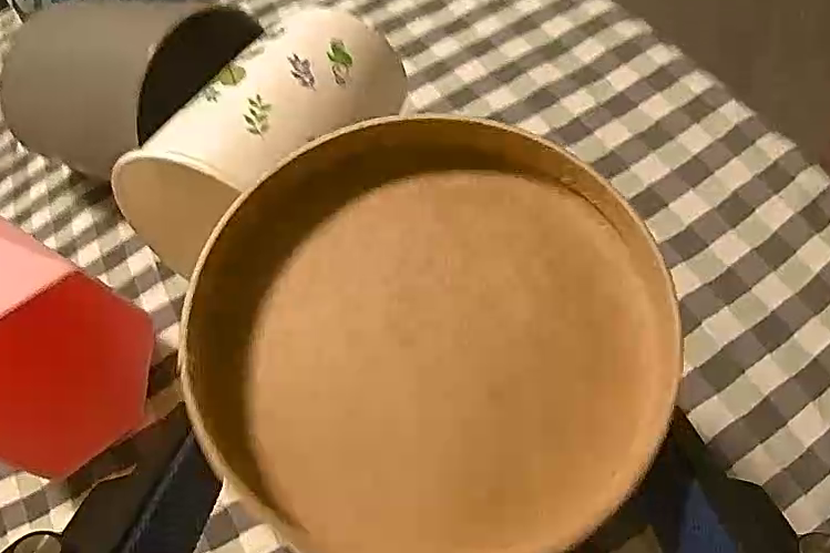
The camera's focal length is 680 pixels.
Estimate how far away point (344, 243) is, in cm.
11.2
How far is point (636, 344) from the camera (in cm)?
9.9
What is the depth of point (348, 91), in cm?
19.0
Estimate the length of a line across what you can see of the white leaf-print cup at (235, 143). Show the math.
True size ≈ 9.5 cm
Edges: (131, 223), (381, 32)
Size in pixels = √((381 − 131)² + (223 − 32)²) = 315 px
